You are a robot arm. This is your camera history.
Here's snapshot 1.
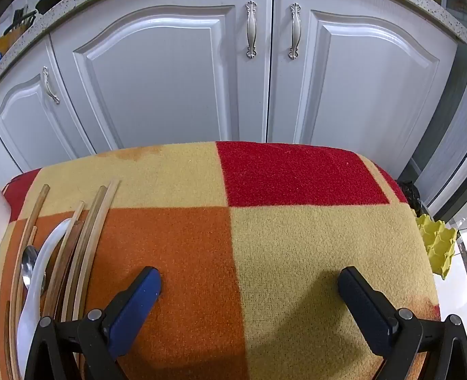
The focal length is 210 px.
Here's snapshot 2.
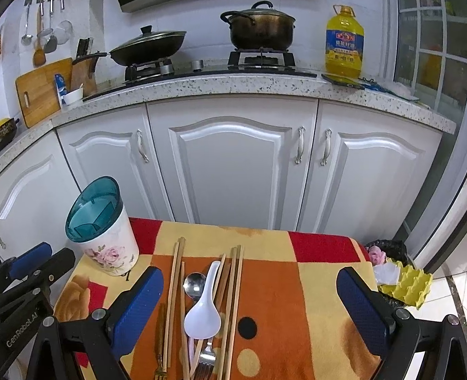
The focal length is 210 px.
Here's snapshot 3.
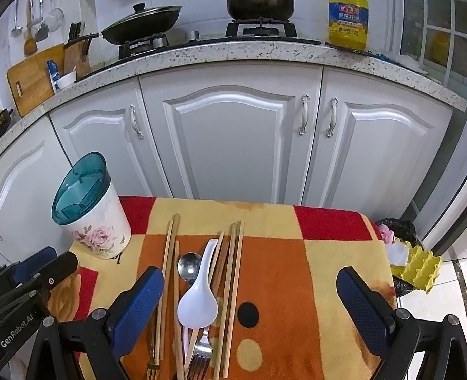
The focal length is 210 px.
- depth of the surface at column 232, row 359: 18.6 cm
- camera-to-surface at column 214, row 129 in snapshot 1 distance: 43.9 cm
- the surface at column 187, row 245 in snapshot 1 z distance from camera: 12.1 cm
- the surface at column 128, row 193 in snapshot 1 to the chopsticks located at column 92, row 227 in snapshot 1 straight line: 4.0 cm
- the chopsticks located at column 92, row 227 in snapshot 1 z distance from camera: 13.0 cm
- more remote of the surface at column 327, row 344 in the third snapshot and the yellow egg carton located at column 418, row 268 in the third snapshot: the yellow egg carton located at column 418, row 268 in the third snapshot
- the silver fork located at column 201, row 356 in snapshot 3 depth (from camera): 18.9 cm
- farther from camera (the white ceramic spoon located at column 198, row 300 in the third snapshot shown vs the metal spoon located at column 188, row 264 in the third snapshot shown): the metal spoon
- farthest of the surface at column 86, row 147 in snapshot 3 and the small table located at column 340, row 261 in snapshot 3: the surface at column 86, row 147 in snapshot 3
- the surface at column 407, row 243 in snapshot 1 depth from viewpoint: 10.7 cm
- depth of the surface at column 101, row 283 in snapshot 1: 10.5 cm
